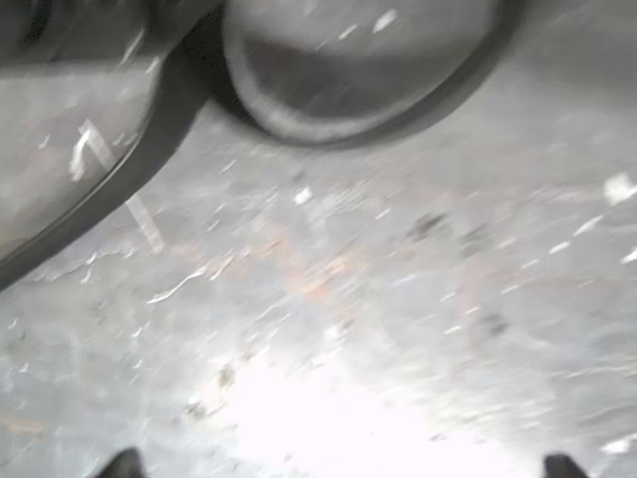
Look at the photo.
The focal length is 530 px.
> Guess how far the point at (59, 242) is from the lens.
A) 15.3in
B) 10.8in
B
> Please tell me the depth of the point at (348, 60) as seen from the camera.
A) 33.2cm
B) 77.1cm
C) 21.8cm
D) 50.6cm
C
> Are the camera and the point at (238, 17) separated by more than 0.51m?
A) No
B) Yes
A
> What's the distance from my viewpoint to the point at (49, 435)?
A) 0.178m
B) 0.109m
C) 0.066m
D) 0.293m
D
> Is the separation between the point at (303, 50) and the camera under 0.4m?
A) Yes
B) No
A
